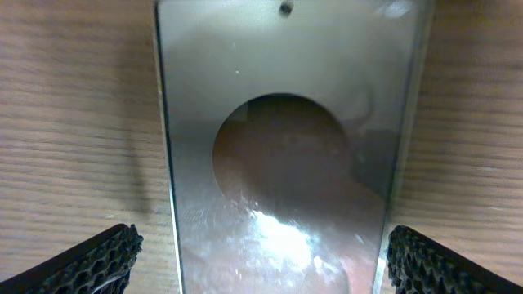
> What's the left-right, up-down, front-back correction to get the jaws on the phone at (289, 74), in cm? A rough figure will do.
Measured from the fingertips in the gripper frame, the phone at (289, 74) lies 1 cm to the right, 6 cm up and 2 cm forward.
